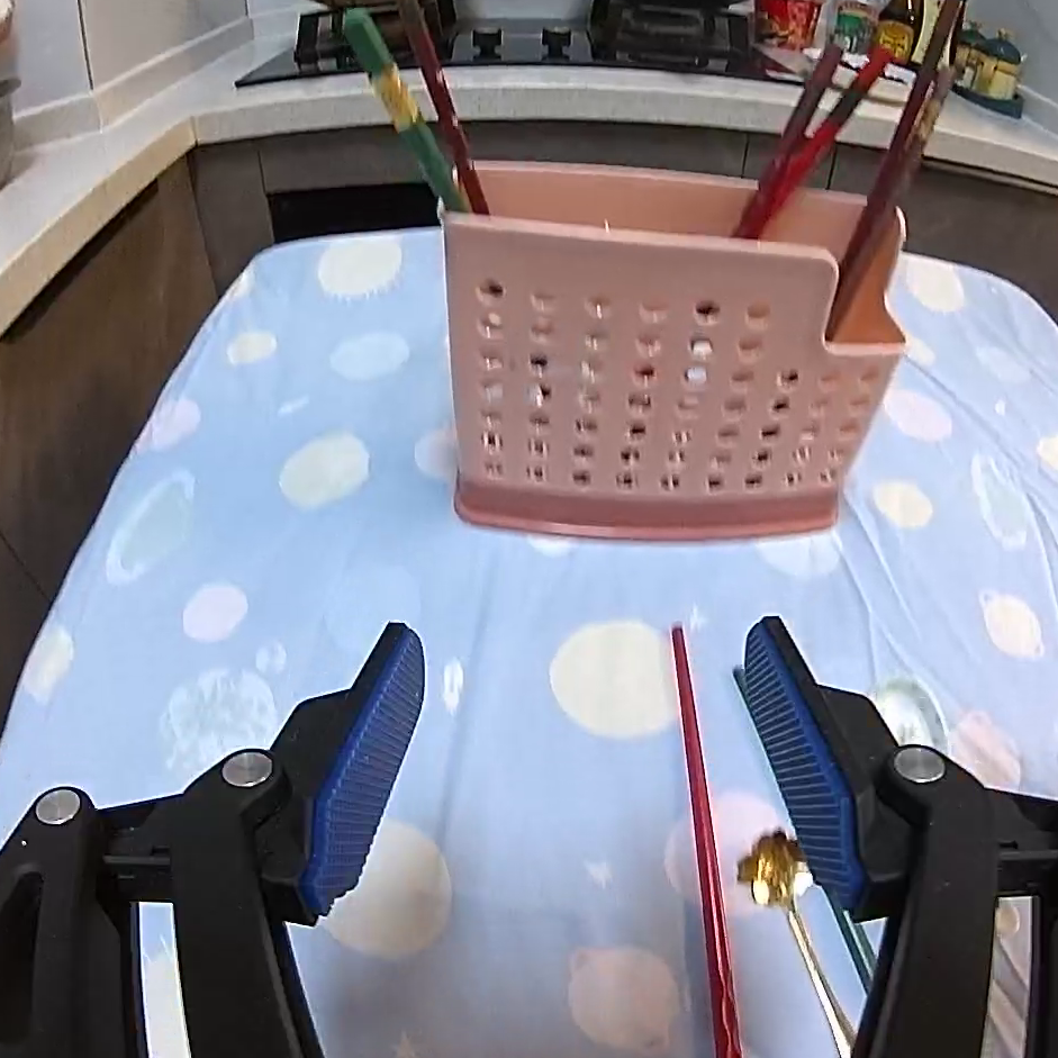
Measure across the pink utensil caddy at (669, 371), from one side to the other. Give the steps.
Real size ≈ 16.0 cm
Opposite edges: (662, 539), (679, 173)
Size in pixels = √((679 − 662)² + (539 − 173)²) = 366 px
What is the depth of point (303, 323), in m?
0.426
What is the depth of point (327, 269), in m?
0.458
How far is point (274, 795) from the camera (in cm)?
7.1
